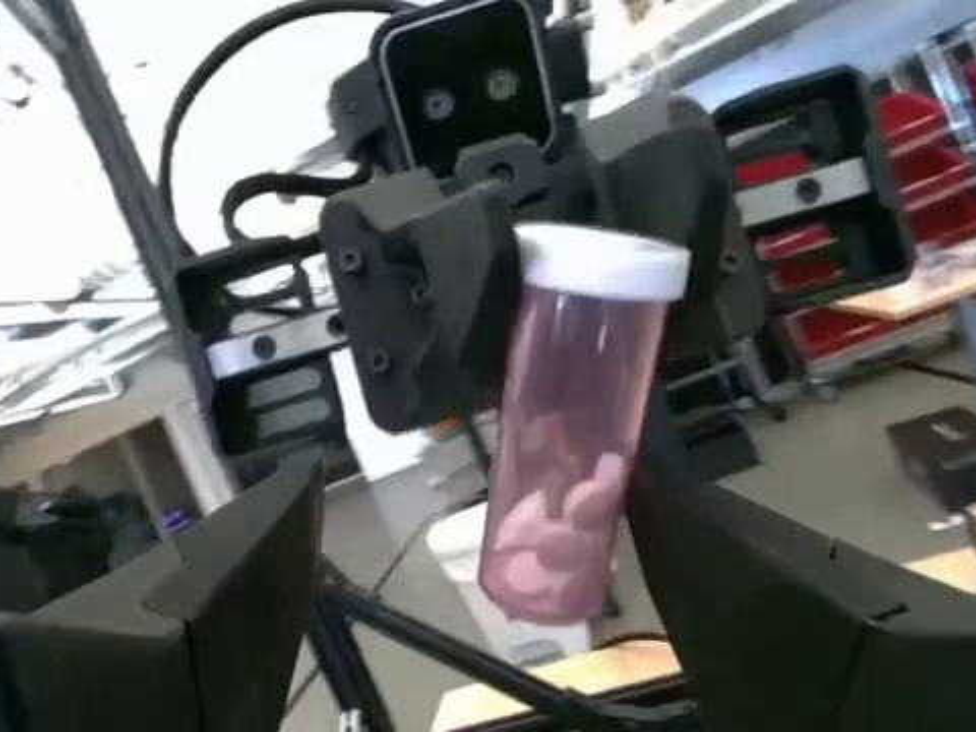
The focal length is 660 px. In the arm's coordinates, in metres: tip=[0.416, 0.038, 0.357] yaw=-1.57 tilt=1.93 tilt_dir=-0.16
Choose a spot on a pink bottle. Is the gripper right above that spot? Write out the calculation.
Pink bottle: at (602, 275)
Spot straight below the gripper: (498, 538)
Gap right in the image: about 0.028 m
Gap up in the image: about -0.018 m, after correcting for the viewing angle (in raw pixels, the point is above the landing spot)
Image right, in the arm's axes = (cos(yaw), sin(yaw)) = (cos(-1.57), sin(-1.57)) = (0.001, -1.000)
Image up, in the arm's axes = (-sin(yaw), cos(yaw)) = (1.000, 0.001)
Move = gap right * image right + gap up * image up = 0.028 * (0.001, -1.000) + (-0.018) * (1.000, 0.001) = (-0.018, -0.028) m
Target = tip + move = (0.416, 0.038) + (-0.018, -0.028) = (0.398, 0.010) m
Distance to move = sqrt((-0.018)^2 + (-0.028)^2) = 0.033 m
Lined up (within 0.02 m)? 0.033 >= 0.02, so no
